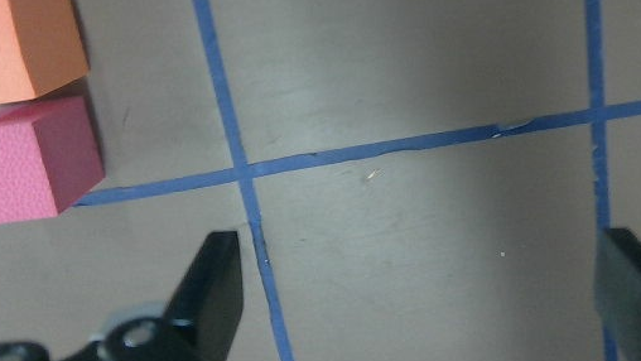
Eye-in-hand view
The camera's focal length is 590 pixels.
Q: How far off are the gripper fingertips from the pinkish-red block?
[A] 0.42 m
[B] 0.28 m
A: B
